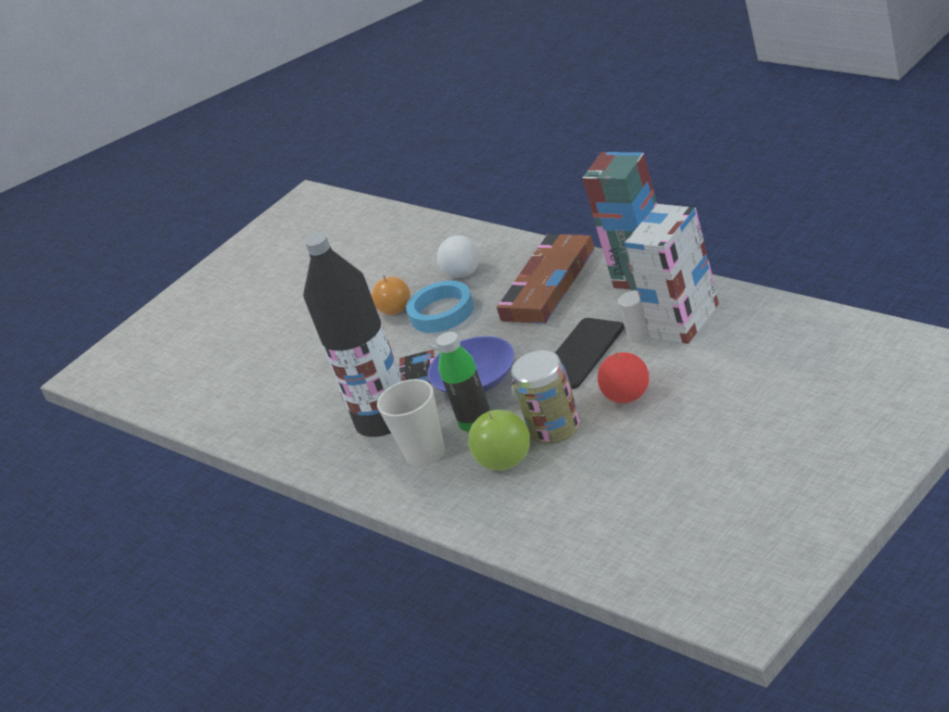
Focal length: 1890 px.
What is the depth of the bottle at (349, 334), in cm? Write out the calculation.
Physical size ~ 8.5 cm
Opposite edges: (323, 345), (381, 322)
Size in the image = sqrt((381 - 323)**2 + (345 - 322)**2) = 62 px
Depth = focal length * physical size / size in the image = 1890 * 8.5 / 62 = 259.1 cm
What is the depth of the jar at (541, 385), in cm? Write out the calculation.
Physical size ~ 12.6 cm
Opposite edges: (530, 352), (560, 441)
Size in the image = sqrt((560 - 530)**2 + (441 - 352)**2) = 94 px
Depth = focal length * physical size / size in the image = 1890 * 12.6 / 94 = 253.3 cm
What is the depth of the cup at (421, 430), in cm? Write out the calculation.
Physical size ~ 11.8 cm
Opposite edges: (397, 383), (436, 460)
Size in the image = sqrt((436 - 397)**2 + (460 - 383)**2) = 86 px
Depth = focal length * physical size / size in the image = 1890 * 11.8 / 86 = 259.3 cm
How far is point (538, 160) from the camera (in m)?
4.503
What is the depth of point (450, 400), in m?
2.609
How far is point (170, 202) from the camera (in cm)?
485.1
